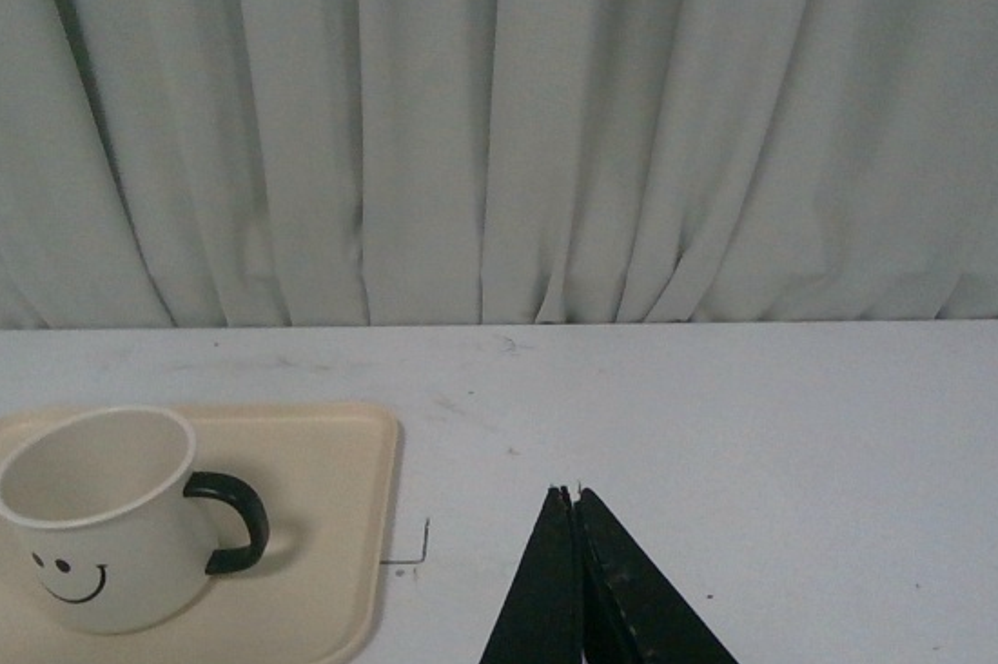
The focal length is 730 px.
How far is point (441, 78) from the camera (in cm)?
51.3
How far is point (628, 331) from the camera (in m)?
0.66
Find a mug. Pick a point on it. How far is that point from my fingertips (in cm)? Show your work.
Where the fingertips would meet: at (540, 503), depth ≈ 10.0 cm
Mug: at (97, 494), depth ≈ 40.4 cm
Ahead = object depth − fingertip depth = 40.4 − 10.0 = 30.4 cm
Right of the fingertips ≈ -22.5 cm
Down from the fingertips ≈ 6.4 cm
Total distance = √(ahead² + right² + down²) = √(30.4² + (-22.5)² + 6.4²) = 38.4 cm
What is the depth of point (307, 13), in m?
0.48
